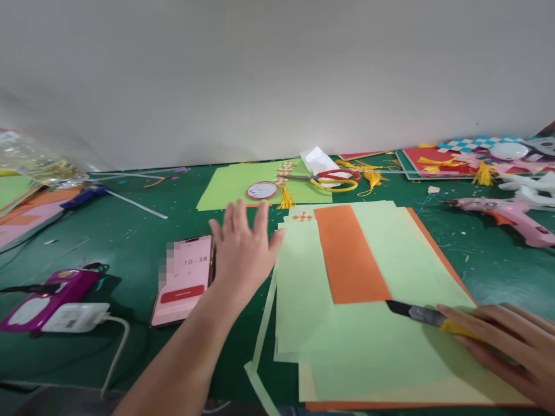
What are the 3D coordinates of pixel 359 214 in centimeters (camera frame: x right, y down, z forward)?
(15.4, 1.6, 32.1)

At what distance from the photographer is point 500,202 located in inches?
10.05

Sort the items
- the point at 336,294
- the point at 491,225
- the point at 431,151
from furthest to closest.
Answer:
1. the point at 431,151
2. the point at 491,225
3. the point at 336,294

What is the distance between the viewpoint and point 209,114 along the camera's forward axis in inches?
23.93

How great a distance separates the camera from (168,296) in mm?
277

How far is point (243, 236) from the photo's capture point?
0.787 feet

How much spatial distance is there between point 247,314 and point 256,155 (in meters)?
0.503

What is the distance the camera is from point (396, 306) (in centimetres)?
20.6

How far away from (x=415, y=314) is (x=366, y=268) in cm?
8.1

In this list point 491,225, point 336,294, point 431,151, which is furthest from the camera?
point 431,151

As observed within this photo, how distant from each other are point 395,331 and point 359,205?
24.9cm

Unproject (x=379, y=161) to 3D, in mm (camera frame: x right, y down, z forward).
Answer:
(267, -164, 442)

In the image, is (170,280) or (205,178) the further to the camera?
(205,178)

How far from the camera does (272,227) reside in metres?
0.346

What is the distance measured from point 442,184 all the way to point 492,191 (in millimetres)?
87

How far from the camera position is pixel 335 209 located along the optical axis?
0.346 metres

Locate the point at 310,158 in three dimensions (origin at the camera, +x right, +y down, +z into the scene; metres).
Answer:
(0.083, -0.161, 0.434)

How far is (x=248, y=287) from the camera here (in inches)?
8.42

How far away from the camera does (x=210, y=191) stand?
466 millimetres

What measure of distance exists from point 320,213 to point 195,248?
0.794 feet

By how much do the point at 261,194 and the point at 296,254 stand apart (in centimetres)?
20.5

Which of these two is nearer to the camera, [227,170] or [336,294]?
[336,294]
